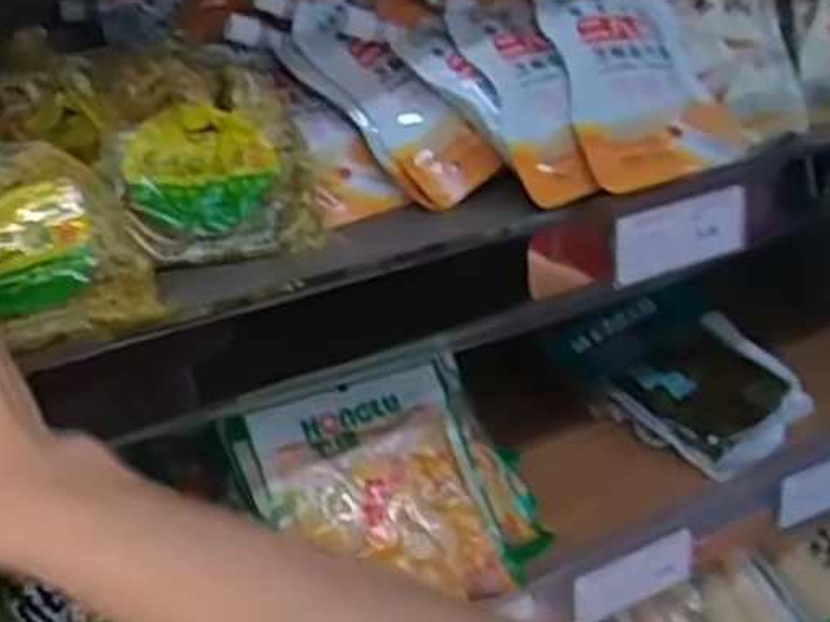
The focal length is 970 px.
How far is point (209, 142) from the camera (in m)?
0.52
